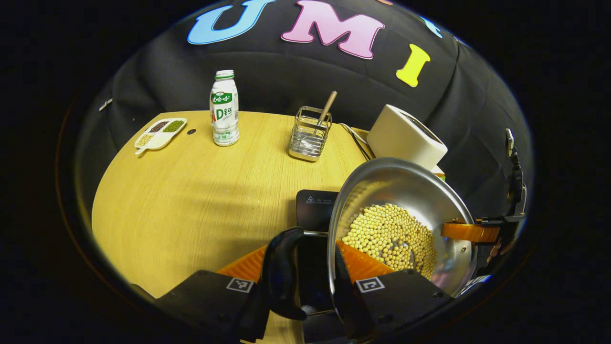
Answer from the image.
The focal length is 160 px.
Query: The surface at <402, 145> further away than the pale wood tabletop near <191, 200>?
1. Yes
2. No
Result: 1
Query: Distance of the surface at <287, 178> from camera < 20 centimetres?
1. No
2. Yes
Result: 1
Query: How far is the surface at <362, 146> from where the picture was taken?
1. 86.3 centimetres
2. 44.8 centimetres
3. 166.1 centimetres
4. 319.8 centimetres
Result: 2
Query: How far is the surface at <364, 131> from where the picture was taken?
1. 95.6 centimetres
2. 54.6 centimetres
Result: 2
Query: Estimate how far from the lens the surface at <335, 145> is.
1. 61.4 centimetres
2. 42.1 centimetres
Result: 2
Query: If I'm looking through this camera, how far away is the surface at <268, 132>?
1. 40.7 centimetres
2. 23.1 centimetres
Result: 1
